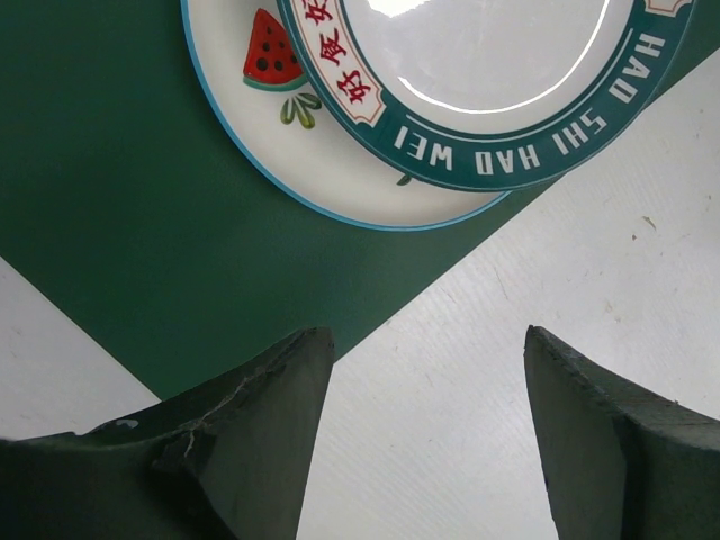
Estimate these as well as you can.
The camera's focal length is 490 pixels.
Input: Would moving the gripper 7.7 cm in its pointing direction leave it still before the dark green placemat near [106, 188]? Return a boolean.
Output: True
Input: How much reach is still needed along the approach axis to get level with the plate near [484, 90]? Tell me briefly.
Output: Around 15.1 cm forward.
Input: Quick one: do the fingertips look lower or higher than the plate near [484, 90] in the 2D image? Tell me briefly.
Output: In the 2D image, the fingertips appear lower than the plate near [484, 90].
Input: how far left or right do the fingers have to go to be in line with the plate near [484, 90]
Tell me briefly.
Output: From here, 2.8 cm to the right.
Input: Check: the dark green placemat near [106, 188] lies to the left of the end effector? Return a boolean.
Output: True
